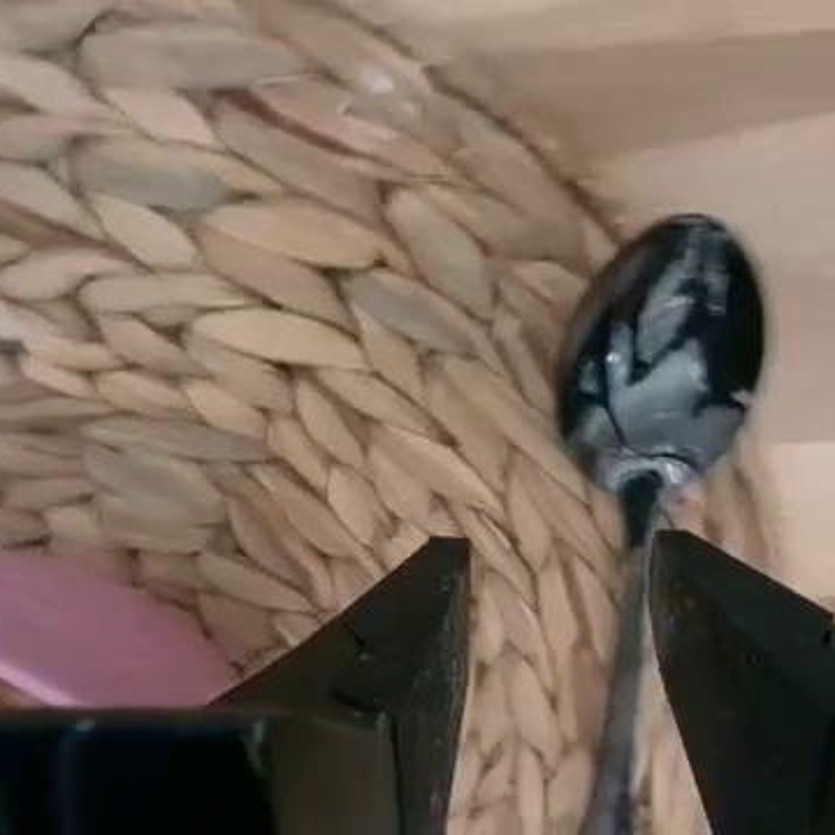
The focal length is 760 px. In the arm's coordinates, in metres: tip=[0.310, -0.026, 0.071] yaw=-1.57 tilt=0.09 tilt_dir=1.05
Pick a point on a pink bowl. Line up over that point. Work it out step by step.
Pink bowl: at (56, 629)
Where the gripper would land: (567, 428)
Gap right in the picture ≈ -0.090 m
Gap up in the picture ≈ -0.025 m
Picture right, in the arm's axes = (cos(yaw), sin(yaw)) = (cos(-1.57), sin(-1.57)) = (0.001, -1.000)
Picture up, in the arm's axes = (-sin(yaw), cos(yaw)) = (1.000, 0.001)
Move = gap right · picture right + gap up · picture up = -0.090 · (0.001, -1.000) + (-0.025) · (1.000, 0.001) = (-0.025, 0.090) m
Target = tip + move = (0.310, -0.026) + (-0.025, 0.090) = (0.285, 0.064) m
Distance to move = √((-0.025)² + 0.090²) = 0.093 m
Lined up before the move (within 0.02 m)? 0.093 ≥ 0.02, so no
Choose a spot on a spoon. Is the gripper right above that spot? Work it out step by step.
Spoon: at (666, 339)
Where the gripper would land: (567, 428)
Gap right in the picture ≈ 0.019 m
Gap up in the picture ≈ 0.020 m
Picture right, in the arm's axes = (cos(yaw), sin(yaw)) = (cos(-1.57), sin(-1.57)) = (0.001, -1.000)
Picture up, in the arm's axes = (-sin(yaw), cos(yaw)) = (1.000, 0.001)
Move = gap right · picture right + gap up · picture up = 0.019 · (0.001, -1.000) + 0.020 · (1.000, 0.001) = (0.020, -0.019) m
Target = tip + move = (0.310, -0.026) + (0.020, -0.019) = (0.330, -0.045) m
Distance to move = √(0.020² + (-0.019)²) = 0.028 m
Lined up (within 0.02 m)? 0.028 ≥ 0.02, so no
